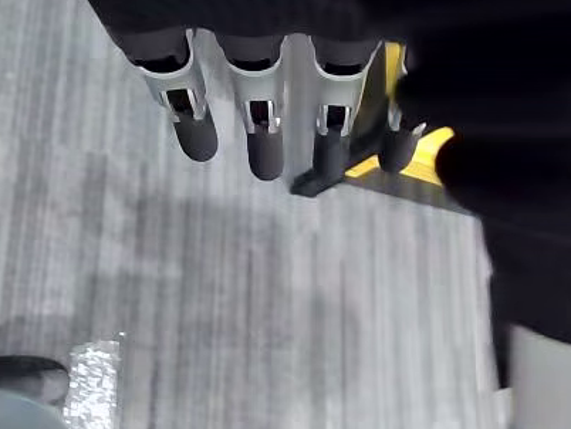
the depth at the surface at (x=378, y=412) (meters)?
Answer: 0.72
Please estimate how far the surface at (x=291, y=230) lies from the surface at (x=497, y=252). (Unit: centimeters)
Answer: 63
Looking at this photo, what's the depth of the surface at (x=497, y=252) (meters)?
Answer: 0.09
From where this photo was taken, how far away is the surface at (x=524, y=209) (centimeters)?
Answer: 7
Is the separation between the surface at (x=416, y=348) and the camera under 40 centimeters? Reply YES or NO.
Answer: NO.
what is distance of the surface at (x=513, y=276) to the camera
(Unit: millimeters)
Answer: 92
